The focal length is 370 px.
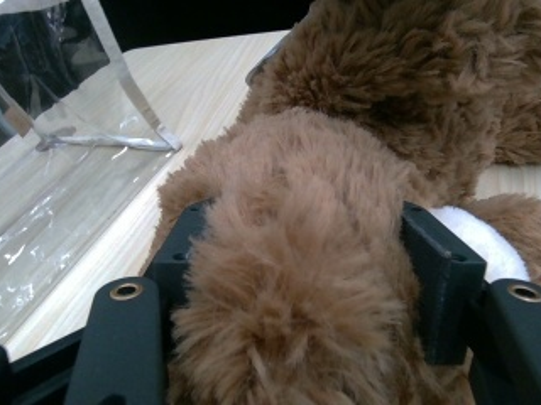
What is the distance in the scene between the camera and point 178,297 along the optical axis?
7.4 centimetres

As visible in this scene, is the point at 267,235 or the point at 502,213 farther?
the point at 502,213

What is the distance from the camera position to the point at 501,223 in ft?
0.47

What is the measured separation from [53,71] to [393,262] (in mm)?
335

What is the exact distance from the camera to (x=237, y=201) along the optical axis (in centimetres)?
8.7

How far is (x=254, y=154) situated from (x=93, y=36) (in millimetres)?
231

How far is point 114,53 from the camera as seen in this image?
0.26m

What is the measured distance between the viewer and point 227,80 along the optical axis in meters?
0.42

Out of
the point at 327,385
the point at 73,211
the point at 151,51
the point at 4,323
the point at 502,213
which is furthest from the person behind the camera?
the point at 151,51

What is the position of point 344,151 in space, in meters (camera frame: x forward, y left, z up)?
(0.103, -0.020, 0.014)

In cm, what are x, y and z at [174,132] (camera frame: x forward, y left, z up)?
(36.7, 9.6, 7.0)

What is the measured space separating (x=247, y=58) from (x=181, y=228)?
40.8cm

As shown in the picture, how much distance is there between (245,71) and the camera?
426 millimetres

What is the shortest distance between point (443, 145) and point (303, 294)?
0.11m

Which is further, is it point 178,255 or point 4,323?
point 4,323

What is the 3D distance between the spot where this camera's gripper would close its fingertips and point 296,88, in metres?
0.07

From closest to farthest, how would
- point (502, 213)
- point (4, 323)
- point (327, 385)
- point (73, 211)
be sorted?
point (327, 385) < point (502, 213) < point (4, 323) < point (73, 211)

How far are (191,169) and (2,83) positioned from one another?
1.153 ft

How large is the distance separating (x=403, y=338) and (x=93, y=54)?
288mm

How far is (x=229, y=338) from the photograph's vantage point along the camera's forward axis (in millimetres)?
66

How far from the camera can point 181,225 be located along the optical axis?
8.9 cm

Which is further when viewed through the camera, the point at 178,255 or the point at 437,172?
the point at 437,172

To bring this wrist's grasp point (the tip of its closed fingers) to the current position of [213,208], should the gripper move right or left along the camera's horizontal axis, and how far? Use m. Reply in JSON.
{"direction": "left", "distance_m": 0.023}

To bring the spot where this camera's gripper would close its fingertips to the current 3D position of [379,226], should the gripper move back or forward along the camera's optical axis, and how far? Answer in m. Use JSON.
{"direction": "back", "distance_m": 0.028}

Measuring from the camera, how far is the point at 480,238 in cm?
9.8

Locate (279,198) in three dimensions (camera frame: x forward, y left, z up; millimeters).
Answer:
(86, -2, 1)

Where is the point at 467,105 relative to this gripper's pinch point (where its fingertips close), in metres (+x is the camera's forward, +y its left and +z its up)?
(0.033, -0.070, 0.047)
